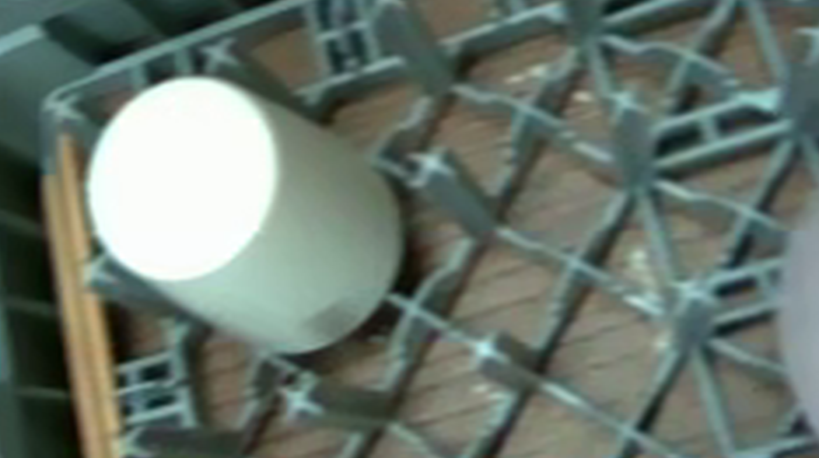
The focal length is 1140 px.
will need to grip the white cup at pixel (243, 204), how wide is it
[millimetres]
about 61 mm

